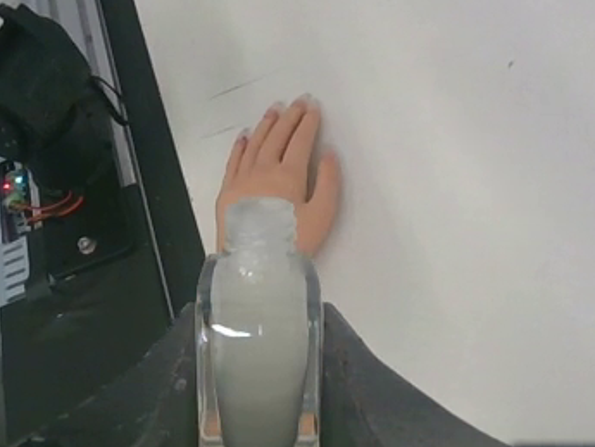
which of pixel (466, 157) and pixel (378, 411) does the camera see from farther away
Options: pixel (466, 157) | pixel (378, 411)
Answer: pixel (466, 157)
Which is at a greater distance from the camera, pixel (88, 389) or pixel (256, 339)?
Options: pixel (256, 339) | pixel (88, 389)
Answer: pixel (88, 389)
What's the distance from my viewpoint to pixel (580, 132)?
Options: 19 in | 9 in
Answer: 19 in
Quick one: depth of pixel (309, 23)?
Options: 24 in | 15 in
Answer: 24 in
